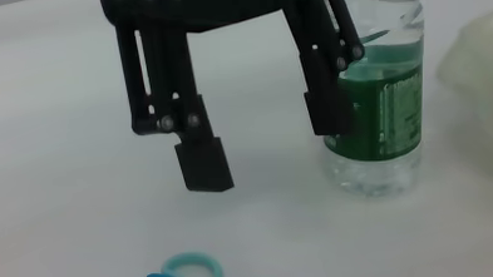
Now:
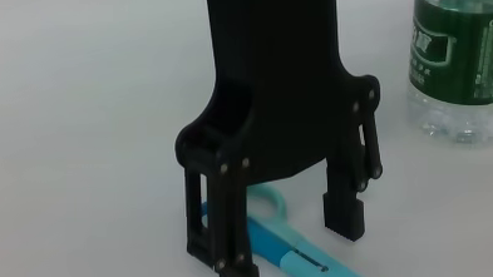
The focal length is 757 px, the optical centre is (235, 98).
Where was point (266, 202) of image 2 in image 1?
[204, 269]
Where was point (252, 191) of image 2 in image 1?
[190, 260]
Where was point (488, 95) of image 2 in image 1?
[392, 151]
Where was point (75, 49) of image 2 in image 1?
[13, 142]
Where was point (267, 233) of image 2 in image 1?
out of view
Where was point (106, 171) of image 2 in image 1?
[50, 256]
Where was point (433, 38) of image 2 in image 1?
hidden
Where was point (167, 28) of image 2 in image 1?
[100, 114]
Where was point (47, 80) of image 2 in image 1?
out of view
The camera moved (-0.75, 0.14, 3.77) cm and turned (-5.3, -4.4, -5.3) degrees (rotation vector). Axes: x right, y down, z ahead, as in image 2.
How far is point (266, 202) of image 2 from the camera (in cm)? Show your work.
Match in image 1: (204, 269)
Lens distortion: small
Corrected for the turn = (204, 269) rotated by (5.3, 4.4, 5.3) degrees = (250, 196)
Parallax in x = 250 - 266 = -16 px
Pixels from centre = 250 - 235 = 15 px
Depth = (focal length * move right - pixels from centre * move ahead) / parallax = (757 * (-0.75) - 15 * 3.77) / (-16) = (-567.75 - 56.55) / (-16) = -624.3 / (-16) = 39.0 cm
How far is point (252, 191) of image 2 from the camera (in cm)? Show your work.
Match in image 1: (190, 260)
Lens distortion: small
Corrected for the turn = (190, 260) rotated by (5.3, 4.4, 5.3) degrees = (237, 186)
Parallax in x = 237 - 252 = -15 px
Pixels from centre = 237 - 235 = 2 px
Depth = (focal length * move right - pixels from centre * move ahead) / parallax = (757 * (-0.75) - 2 * 3.77) / (-15) = (-567.75 - 7.54) / (-15) = -575.29 / (-15) = 38.4 cm
